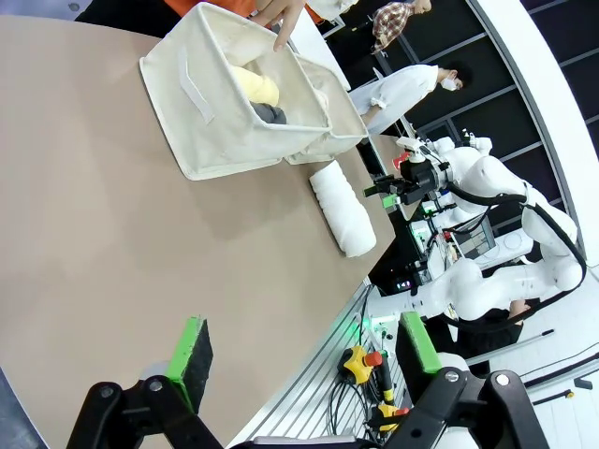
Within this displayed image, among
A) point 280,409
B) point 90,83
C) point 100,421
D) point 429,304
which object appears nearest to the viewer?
point 100,421

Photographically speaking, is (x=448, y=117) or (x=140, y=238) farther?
(x=448, y=117)

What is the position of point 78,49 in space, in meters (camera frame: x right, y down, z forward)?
(-0.296, -0.243, 0.340)

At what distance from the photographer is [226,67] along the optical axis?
1.217 feet

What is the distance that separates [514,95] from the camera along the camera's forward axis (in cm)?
327.5

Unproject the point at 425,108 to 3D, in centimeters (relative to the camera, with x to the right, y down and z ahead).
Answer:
(160.4, -154.6, 391.4)

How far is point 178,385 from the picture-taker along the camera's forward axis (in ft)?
0.311

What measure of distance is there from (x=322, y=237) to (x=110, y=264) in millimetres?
476

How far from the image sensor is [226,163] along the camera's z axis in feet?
1.506

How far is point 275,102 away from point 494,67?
13.114ft

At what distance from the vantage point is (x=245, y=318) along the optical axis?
1.451 ft

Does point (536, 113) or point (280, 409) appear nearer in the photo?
point (280, 409)

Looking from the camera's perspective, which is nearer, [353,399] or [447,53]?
[353,399]

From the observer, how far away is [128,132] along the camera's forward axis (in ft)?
1.258

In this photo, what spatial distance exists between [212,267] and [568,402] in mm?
2833

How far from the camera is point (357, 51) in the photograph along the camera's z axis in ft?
9.560

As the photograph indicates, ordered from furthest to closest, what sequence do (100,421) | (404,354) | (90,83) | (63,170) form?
1. (90,83)
2. (63,170)
3. (404,354)
4. (100,421)

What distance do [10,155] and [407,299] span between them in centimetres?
106.9

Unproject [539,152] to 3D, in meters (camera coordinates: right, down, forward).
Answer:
(2.891, -0.936, 3.281)

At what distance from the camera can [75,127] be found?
1.034ft

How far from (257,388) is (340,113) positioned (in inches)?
29.23

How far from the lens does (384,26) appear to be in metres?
2.562

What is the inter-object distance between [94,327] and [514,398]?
319 millimetres
